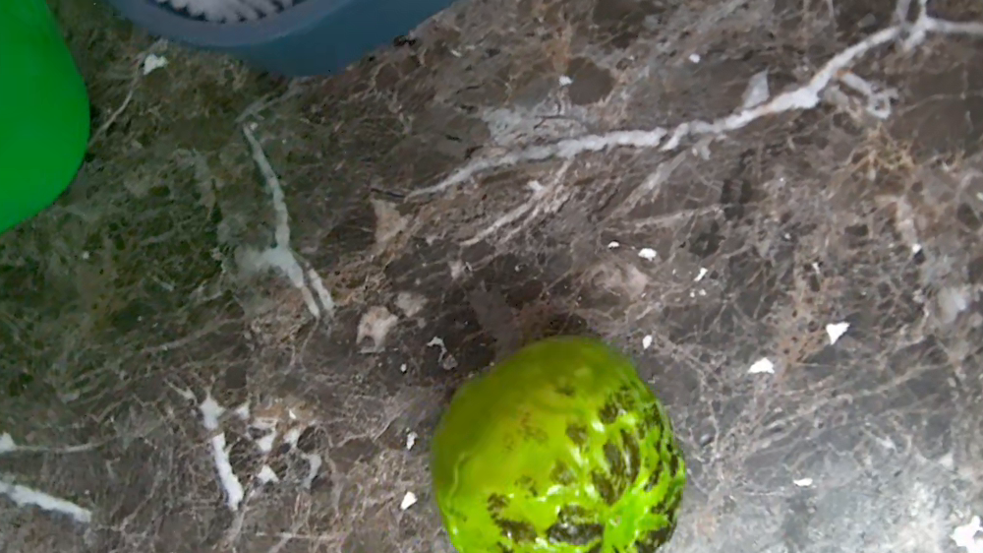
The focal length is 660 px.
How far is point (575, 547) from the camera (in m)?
0.166
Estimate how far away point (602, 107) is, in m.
0.236
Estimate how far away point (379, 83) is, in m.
0.239
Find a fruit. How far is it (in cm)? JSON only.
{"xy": [556, 460], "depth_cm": 16.5}
